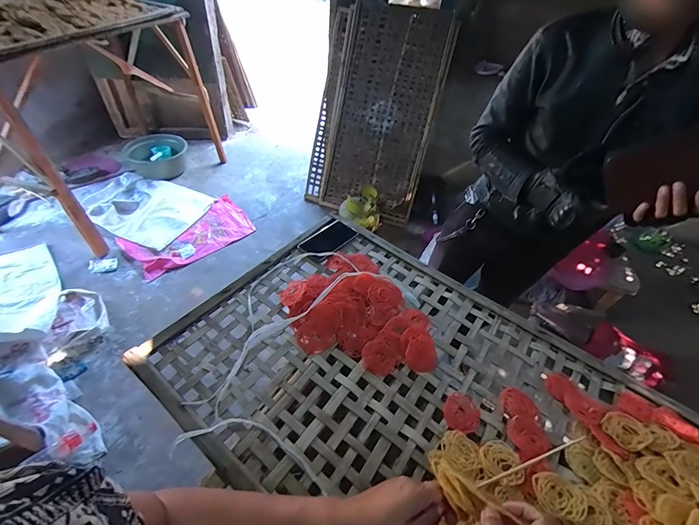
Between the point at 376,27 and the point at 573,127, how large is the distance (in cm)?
178.6

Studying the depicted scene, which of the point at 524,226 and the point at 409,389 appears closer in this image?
the point at 409,389

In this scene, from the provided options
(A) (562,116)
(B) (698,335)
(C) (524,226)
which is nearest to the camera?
(A) (562,116)

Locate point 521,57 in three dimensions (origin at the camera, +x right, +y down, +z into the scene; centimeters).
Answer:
(41.9, -49.9, 81.9)

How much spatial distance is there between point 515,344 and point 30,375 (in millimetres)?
1964

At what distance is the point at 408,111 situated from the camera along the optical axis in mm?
2223

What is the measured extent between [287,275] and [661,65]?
35.23 inches

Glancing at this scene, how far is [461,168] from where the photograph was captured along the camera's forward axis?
2574 millimetres

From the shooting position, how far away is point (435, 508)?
386 millimetres

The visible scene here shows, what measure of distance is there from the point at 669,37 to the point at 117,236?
9.287ft

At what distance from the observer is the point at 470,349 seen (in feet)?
2.22

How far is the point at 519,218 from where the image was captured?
3.087 ft

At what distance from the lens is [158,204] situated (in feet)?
8.39

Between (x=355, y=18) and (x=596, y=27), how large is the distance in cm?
184.5

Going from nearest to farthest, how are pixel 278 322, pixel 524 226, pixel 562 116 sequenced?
pixel 278 322
pixel 562 116
pixel 524 226

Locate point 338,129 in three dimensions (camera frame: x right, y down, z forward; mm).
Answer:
(-74, -924, 2333)

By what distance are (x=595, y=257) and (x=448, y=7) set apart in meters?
1.69

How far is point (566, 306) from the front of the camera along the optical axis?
196.1 centimetres

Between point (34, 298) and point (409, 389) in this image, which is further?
point (34, 298)

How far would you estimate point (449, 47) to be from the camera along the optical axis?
83.31 inches

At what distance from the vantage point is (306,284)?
0.73 metres

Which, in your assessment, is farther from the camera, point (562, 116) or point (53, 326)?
point (53, 326)

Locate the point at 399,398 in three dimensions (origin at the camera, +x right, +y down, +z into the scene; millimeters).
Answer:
(88, 241, 593)
